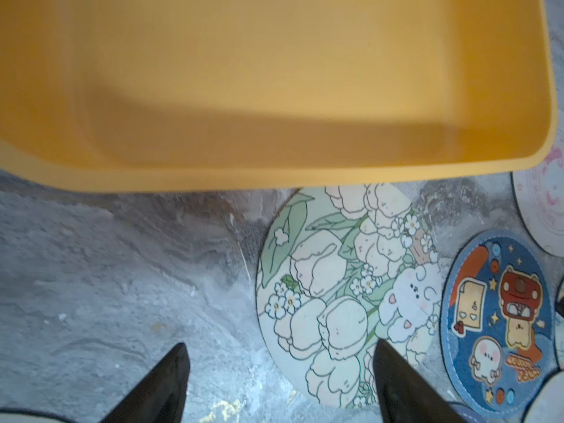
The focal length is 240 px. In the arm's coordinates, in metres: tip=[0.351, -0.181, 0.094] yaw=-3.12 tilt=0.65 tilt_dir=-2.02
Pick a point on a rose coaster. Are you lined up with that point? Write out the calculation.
Rose coaster: pixel (349, 279)
Where the gripper would land if it went straight down: (246, 300)
Error right in the picture ≈ 0.085 m
Error up in the picture ≈ 0.009 m
Picture right, in the arm's axes = (cos(yaw), sin(yaw)) = (cos(-3.12), sin(-3.12)) = (-1.000, -0.022)
Picture up, in the arm's axes = (-sin(yaw), cos(yaw)) = (0.022, -1.000)
Move = error right * picture right + error up * picture up = 0.085 * (-1.000, -0.022) + 0.009 * (0.022, -1.000) = (-0.085, -0.011) m
New position = tip + move = (0.351, -0.181) + (-0.085, -0.011) = (0.266, -0.192) m
Distance to move = sqrt((-0.085)^2 + (-0.011)^2) = 0.086 m
Lined up (within 0.02 m)? 0.086 >= 0.02, so no
